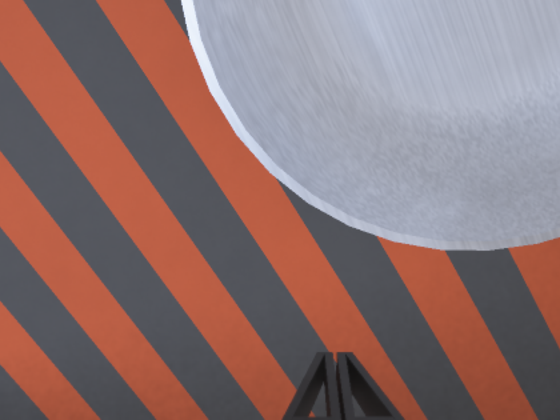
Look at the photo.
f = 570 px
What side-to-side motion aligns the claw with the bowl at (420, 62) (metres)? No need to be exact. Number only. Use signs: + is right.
+0.03
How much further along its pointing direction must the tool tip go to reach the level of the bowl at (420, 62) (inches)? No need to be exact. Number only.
3
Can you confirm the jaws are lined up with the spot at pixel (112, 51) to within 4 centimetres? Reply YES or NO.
NO
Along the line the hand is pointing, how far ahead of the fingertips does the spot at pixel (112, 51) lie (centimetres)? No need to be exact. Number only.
9
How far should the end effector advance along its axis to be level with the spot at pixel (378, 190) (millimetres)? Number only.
66
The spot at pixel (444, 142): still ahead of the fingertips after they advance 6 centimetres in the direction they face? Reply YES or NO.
YES
